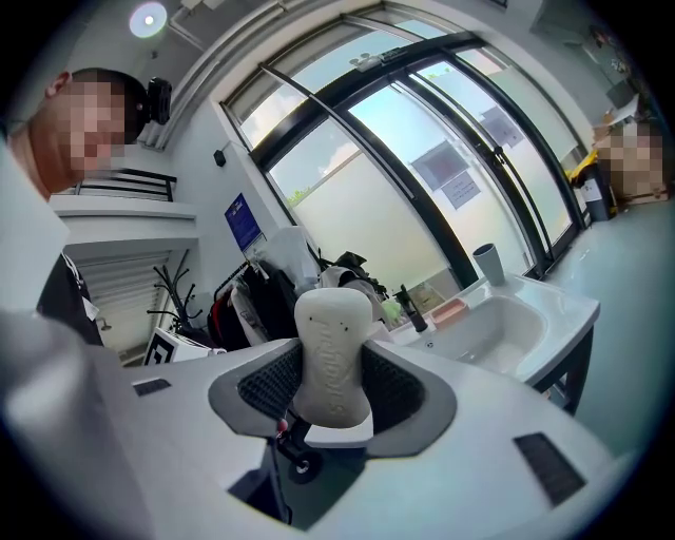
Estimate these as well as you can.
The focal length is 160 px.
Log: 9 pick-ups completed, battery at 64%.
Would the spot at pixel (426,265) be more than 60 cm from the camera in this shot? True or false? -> True.
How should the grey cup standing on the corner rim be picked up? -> Grip it gently around its sides and lift it straight up so it doesn't tip off the edge.
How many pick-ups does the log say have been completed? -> 9 pick-ups
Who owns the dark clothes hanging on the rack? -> Can't tell from the photo
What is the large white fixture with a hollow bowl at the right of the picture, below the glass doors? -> A sink
